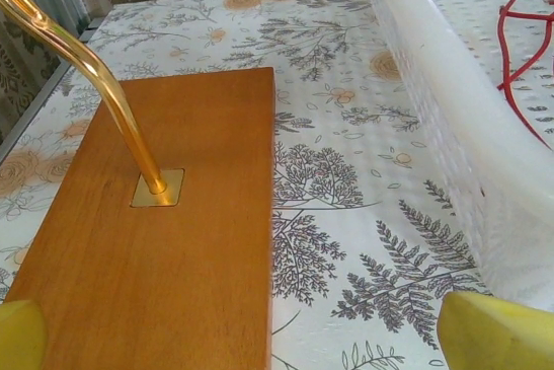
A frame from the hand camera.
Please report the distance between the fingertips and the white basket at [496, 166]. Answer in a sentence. The gap from the gripper tips to the white basket at [496, 166] is around 0.064 metres.
